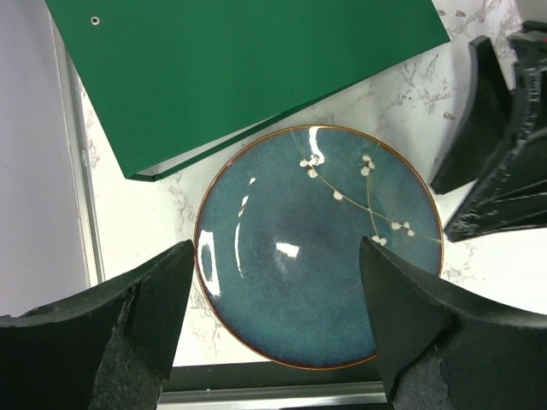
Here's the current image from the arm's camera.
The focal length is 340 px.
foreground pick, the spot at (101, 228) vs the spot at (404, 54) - The spot at (404, 54).
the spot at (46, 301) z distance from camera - 0.328 m.
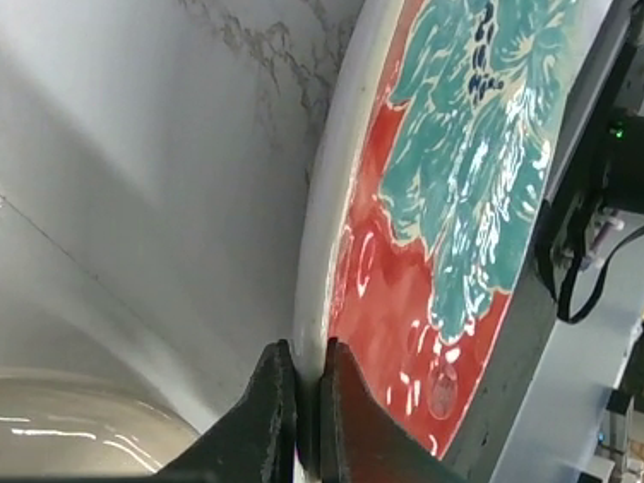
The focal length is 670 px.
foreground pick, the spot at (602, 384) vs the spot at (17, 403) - The spot at (17, 403).
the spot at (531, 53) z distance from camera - 0.251 m.
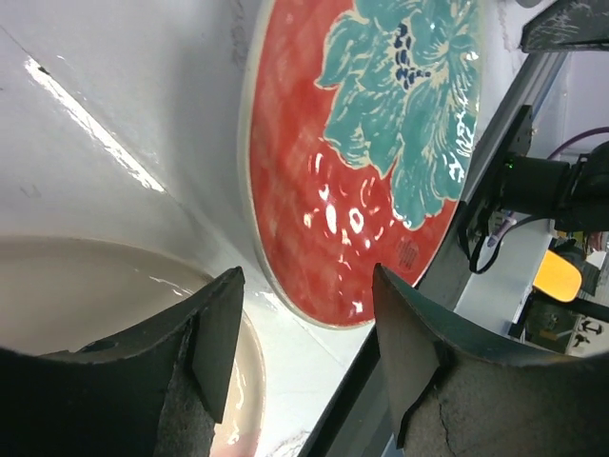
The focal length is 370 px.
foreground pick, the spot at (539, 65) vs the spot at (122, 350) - The spot at (122, 350).
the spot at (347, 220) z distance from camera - 0.205 m.
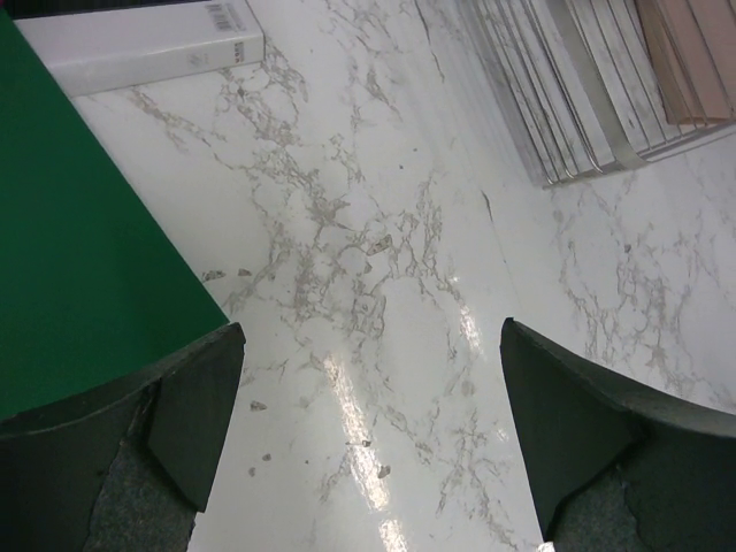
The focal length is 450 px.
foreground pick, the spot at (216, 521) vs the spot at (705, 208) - The spot at (216, 521).
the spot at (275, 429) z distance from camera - 0.299 m.
